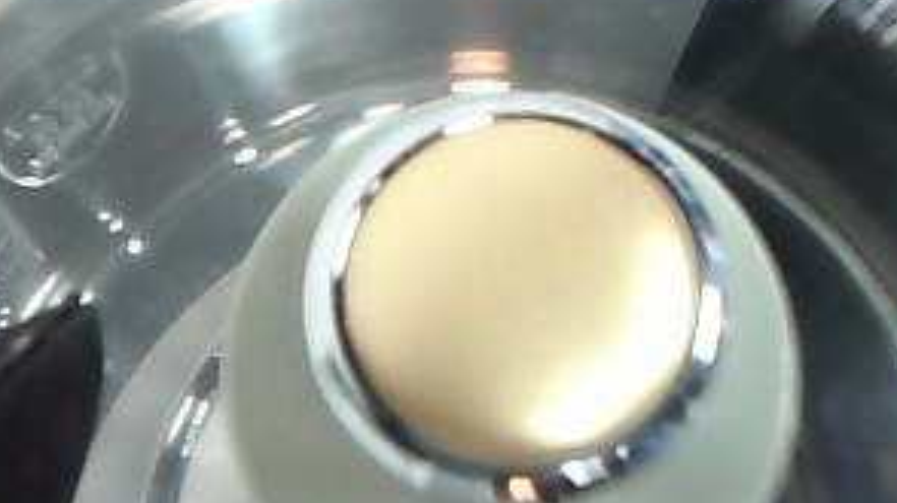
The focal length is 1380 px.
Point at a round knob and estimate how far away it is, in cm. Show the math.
Location: (523, 278)
Edge pixels: (343, 292), (700, 292)
Span in the image = 700 - 343 = 357 px
Physical span ~ 3.9 cm
Distance from the camera = focal length * physical span / span in the image = 1380 * 3.9 / 357 = 15.1 cm
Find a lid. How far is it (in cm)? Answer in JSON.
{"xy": [367, 50], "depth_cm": 27.6}
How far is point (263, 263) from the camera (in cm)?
17.5
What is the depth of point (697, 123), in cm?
29.6
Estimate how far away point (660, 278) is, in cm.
15.4
